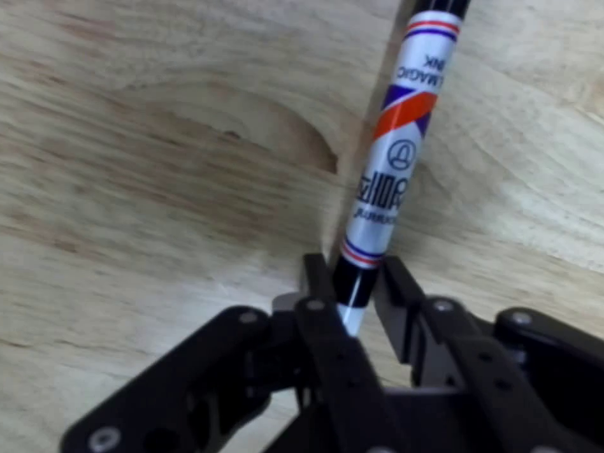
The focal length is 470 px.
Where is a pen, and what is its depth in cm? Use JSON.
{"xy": [395, 140], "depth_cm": 14.5}
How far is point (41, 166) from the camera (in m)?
0.151
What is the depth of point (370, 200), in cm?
15.1
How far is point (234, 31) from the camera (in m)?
0.143
